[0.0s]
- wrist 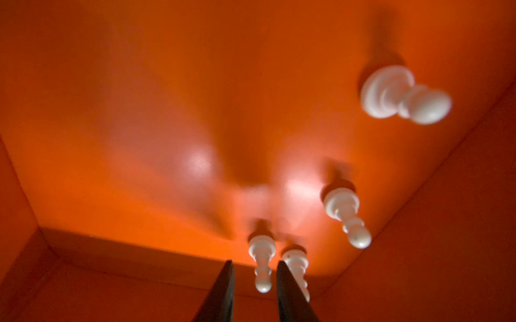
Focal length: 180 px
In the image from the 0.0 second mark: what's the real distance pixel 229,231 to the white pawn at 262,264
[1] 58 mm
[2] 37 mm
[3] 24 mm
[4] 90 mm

3

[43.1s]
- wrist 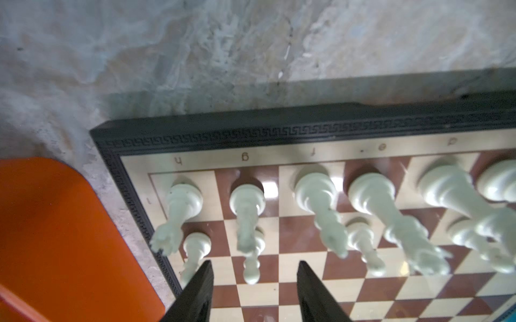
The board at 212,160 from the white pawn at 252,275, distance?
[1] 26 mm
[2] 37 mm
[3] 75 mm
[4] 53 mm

4

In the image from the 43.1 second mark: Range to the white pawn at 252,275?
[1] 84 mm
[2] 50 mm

1

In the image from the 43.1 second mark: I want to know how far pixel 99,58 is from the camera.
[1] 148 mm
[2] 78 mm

2

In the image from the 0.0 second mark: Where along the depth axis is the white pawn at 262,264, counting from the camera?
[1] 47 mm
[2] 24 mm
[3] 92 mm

3

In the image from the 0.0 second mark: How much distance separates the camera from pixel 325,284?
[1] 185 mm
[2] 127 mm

2

